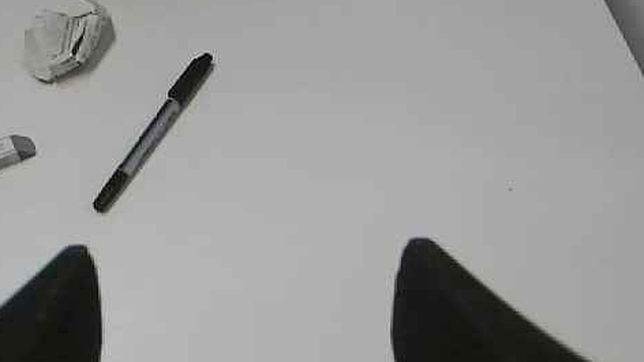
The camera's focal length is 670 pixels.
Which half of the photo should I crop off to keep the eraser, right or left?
Right
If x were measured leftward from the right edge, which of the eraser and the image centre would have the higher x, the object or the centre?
The object
